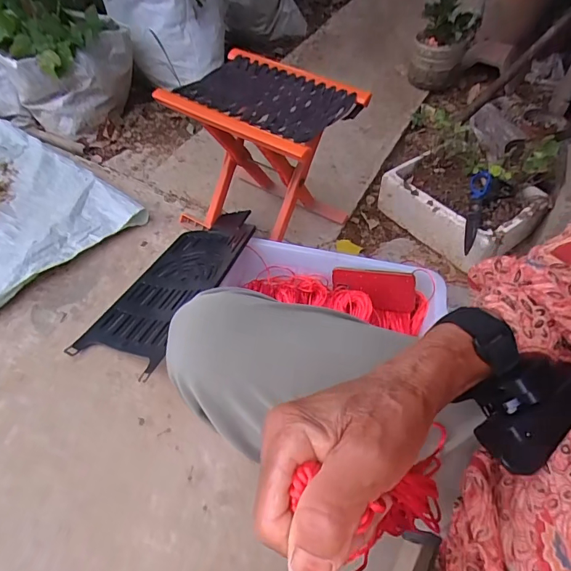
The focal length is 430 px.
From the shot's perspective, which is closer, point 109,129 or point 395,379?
point 395,379

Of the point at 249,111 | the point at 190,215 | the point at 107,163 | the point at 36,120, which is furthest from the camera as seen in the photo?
the point at 36,120

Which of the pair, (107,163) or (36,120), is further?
(36,120)

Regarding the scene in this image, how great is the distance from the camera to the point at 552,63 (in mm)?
1403

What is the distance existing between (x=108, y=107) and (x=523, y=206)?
116.7cm

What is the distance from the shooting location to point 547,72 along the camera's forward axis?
141.9cm

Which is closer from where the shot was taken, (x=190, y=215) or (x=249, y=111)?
(x=249, y=111)

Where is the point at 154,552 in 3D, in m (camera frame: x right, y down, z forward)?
(-0.187, 0.381, 0.605)

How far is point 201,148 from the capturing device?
1.226 meters

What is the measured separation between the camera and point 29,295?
893mm

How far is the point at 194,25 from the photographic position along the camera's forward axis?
1.370 m

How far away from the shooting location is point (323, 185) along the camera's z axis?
1.154m

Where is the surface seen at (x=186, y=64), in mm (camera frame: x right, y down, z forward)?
(-324, -723, 1395)

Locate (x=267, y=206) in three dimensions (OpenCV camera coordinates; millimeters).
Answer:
(-47, -212, 1135)

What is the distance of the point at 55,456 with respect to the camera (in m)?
0.680

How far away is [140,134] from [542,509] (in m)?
1.358

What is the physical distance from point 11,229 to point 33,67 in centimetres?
47.9

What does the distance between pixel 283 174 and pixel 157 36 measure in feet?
2.831

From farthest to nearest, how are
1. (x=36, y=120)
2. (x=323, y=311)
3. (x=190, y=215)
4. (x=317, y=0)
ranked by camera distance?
(x=317, y=0)
(x=36, y=120)
(x=190, y=215)
(x=323, y=311)

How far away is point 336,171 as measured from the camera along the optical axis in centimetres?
119.1

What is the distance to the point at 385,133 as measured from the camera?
1261 millimetres

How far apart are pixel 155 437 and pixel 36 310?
393 mm

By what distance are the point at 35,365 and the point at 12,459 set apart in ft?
0.561
